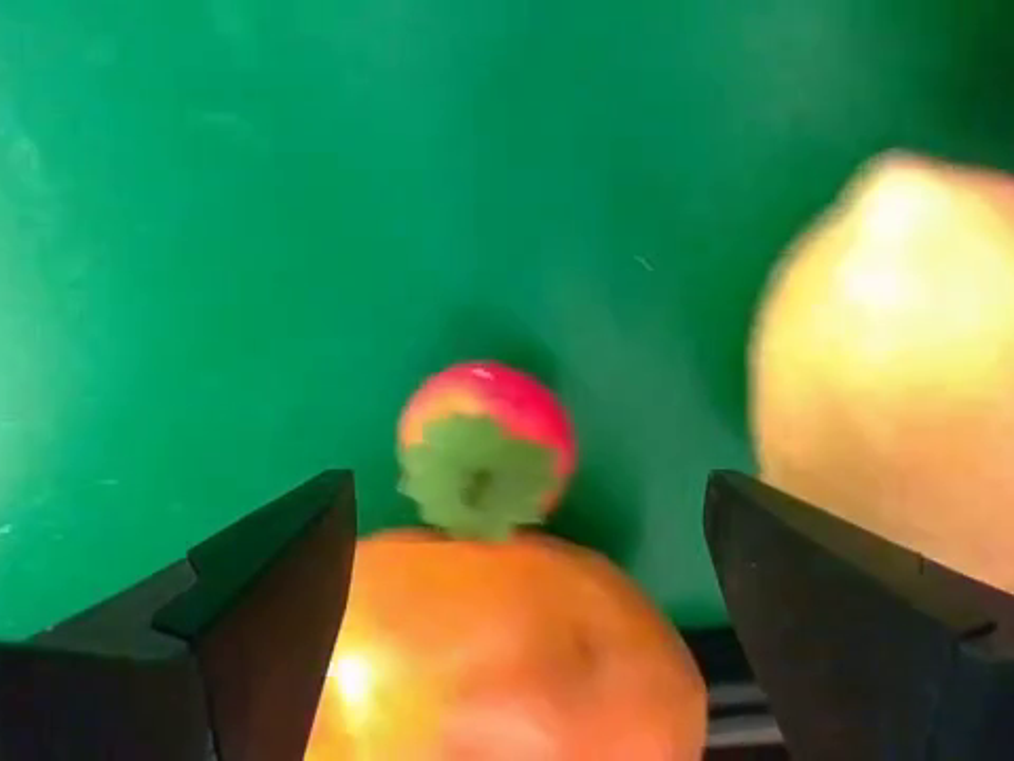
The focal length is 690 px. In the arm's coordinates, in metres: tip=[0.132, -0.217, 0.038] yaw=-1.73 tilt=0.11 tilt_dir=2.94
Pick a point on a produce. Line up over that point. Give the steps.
Produce: at (484, 423)
Where the gripper would land: (534, 460)
Offset right in the picture ≈ -0.008 m
Offset up in the picture ≈ 0.008 m
Picture right, in the arm's axes = (cos(yaw), sin(yaw)) = (cos(-1.73), sin(-1.73)) = (-0.159, -0.987)
Picture up, in the arm's axes = (-sin(yaw), cos(yaw)) = (0.987, -0.159)
Move = offset right * picture right + offset up * picture up = -0.008 * (-0.159, -0.987) + 0.008 * (0.987, -0.159) = (0.009, 0.007) m
Target = tip + move = (0.132, -0.217) + (0.009, 0.007) = (0.141, -0.210) m
Length of the move = sqrt(0.009^2 + 0.007^2) = 0.011 m
Lined up to begin with (within 0.02 m)? 0.011 < 0.02, so yes
